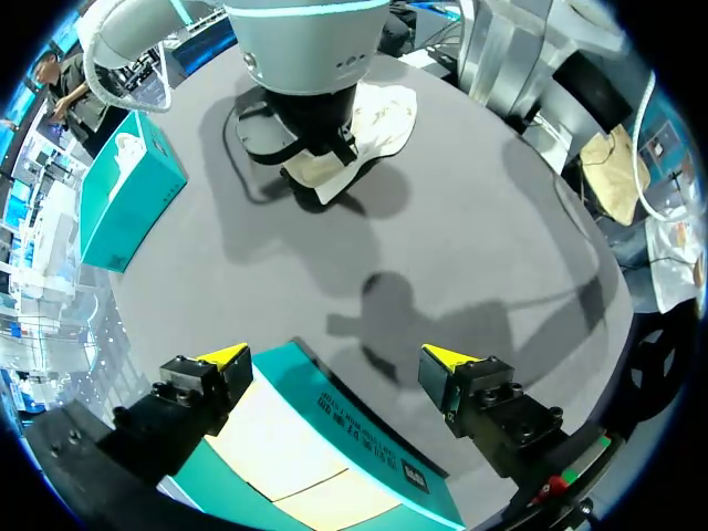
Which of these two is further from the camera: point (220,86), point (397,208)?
point (220,86)
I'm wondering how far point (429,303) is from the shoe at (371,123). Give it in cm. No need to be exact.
about 27 cm
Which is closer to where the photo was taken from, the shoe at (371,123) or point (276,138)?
point (276,138)
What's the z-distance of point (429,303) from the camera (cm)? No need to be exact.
about 32 cm
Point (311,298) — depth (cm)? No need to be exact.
about 34 cm
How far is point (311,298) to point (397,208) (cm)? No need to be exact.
about 19 cm
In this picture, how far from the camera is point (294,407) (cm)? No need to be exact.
about 18 cm
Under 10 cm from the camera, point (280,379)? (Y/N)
N
